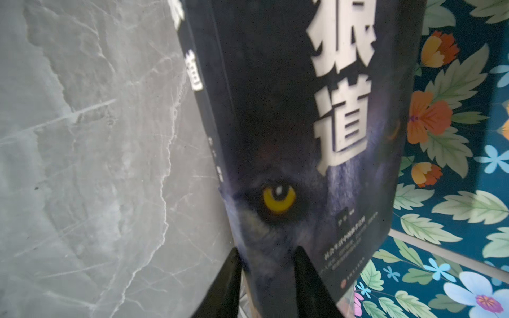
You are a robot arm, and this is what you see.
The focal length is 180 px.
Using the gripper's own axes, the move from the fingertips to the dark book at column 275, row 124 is 5 millimetres right, 65 millimetres up and 8 millimetres forward.
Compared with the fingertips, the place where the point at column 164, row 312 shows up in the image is lower.
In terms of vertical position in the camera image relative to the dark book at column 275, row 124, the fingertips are further down.
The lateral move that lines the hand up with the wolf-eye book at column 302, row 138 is 18 millimetres right.
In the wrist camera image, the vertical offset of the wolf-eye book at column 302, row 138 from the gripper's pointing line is 56 millimetres up.
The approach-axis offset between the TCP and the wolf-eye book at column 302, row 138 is 15 millimetres.
